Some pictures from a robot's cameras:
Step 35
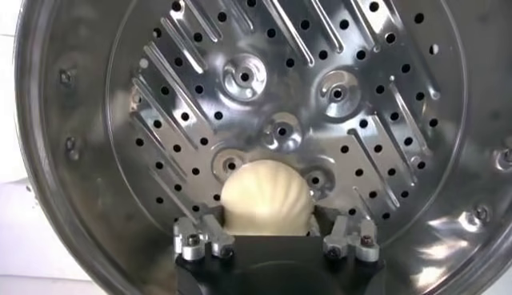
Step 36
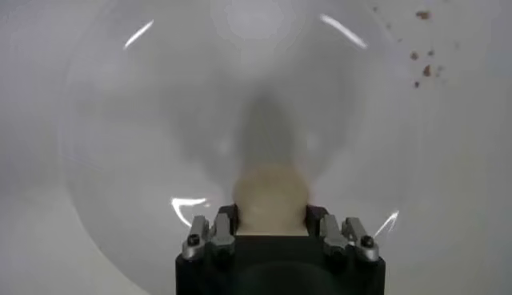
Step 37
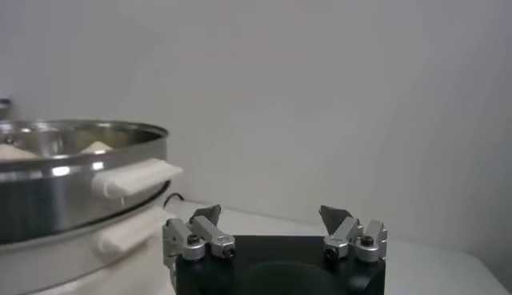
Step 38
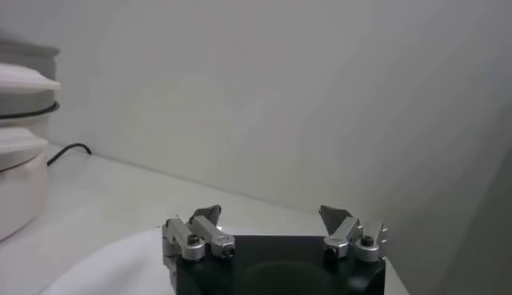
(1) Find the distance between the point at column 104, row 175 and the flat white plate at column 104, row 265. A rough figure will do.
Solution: 301 mm
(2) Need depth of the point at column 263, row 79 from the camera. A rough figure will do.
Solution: 519 mm
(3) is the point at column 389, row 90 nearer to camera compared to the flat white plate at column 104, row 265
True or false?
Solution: false
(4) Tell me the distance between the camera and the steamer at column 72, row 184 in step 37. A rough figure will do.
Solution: 240 mm
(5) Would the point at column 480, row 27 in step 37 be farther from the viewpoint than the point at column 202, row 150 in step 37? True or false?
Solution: false
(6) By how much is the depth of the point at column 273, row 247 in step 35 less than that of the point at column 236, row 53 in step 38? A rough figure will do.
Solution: 360 mm
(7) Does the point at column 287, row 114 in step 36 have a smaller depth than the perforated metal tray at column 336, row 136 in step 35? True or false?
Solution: false
